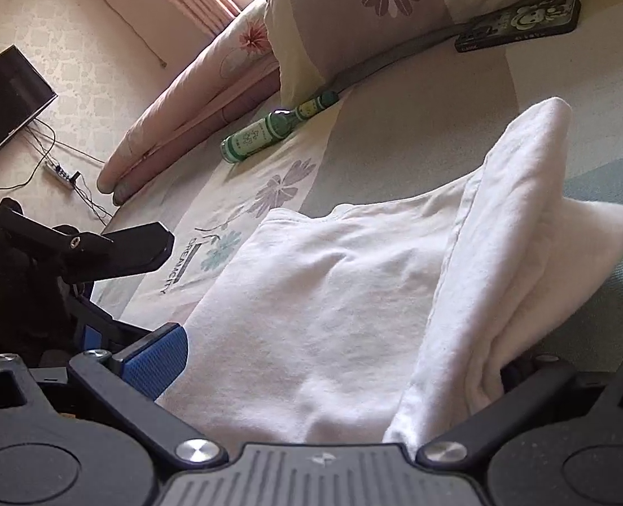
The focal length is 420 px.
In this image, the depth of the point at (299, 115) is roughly twenty-six inches.
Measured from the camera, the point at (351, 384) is six inches away.
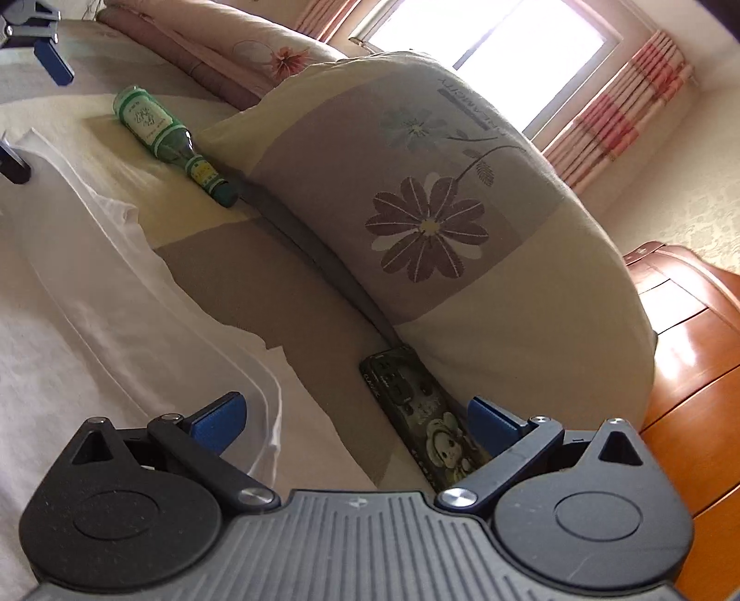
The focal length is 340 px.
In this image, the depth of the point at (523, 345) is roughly eleven inches.
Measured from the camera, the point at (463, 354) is twelve inches away.
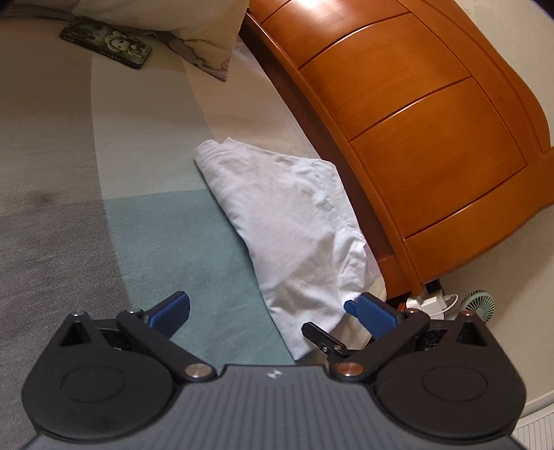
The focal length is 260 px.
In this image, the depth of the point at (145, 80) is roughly eleven inches.
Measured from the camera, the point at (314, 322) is twelve inches away.
